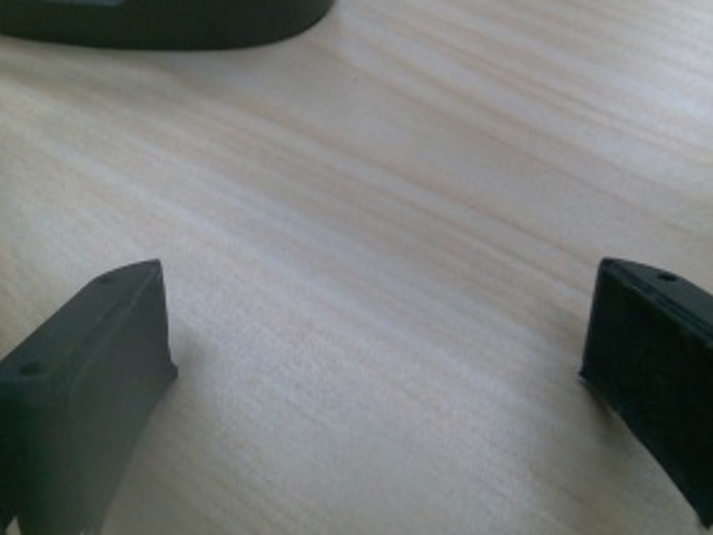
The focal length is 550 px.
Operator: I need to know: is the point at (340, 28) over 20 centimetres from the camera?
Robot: No
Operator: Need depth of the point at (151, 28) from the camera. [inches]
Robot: Somewhere near 5.3 inches.
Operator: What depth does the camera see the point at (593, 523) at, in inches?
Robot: Estimated at 3.6 inches.
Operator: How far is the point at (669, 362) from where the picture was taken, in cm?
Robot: That's 7.4 centimetres.
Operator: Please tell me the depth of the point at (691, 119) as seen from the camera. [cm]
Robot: Approximately 13.6 centimetres.
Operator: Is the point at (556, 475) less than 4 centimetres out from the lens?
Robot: No
